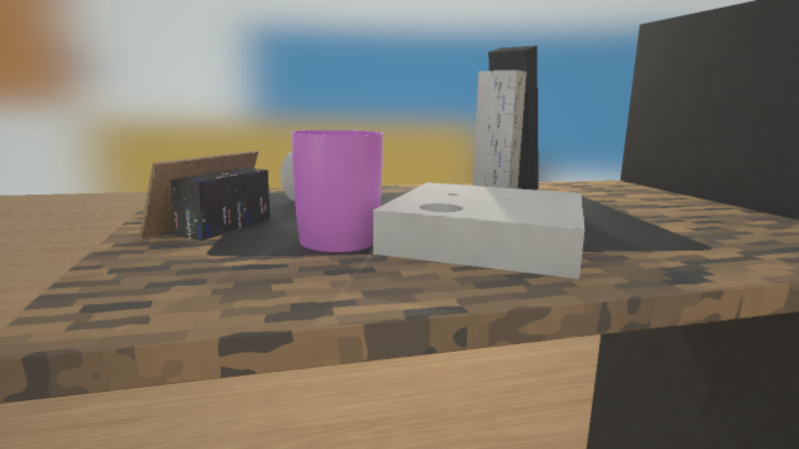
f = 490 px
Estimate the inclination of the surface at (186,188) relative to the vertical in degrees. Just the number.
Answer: 1
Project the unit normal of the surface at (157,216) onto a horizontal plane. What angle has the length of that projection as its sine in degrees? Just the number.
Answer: 69
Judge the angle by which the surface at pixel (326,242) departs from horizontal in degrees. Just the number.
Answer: 84
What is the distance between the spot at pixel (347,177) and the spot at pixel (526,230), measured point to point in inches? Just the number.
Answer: 7
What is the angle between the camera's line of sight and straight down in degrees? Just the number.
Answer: 76
